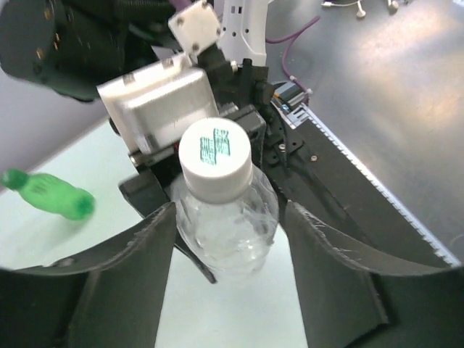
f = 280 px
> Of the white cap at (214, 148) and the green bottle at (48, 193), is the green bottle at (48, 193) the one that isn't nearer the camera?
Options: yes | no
yes
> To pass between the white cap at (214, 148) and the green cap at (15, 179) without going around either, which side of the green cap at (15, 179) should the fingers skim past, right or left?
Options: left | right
right
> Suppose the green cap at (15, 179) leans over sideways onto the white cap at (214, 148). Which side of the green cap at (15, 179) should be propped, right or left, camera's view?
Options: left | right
right
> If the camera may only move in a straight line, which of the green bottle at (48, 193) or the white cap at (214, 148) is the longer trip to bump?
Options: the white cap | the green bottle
the green bottle
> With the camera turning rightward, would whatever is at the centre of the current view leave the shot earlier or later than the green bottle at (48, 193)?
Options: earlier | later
later
